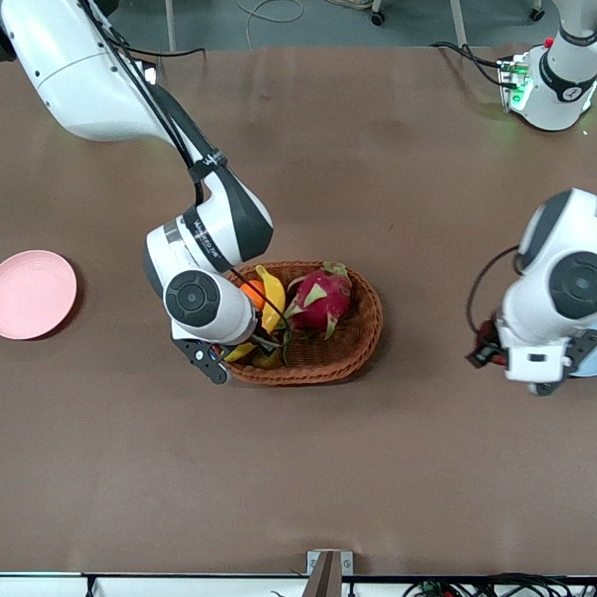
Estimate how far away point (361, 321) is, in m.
1.10
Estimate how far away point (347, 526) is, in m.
0.98
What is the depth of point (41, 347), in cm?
111.6
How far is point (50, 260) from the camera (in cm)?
116.6
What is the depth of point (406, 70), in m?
1.34
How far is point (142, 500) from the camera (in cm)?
100.9
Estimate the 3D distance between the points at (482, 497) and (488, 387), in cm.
20.4
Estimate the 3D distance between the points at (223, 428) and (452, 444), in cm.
43.7
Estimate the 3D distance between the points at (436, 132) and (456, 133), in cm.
4.6
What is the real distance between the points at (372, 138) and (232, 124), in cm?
33.6
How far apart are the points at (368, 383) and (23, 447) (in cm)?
67.3
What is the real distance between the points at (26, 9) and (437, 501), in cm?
95.8
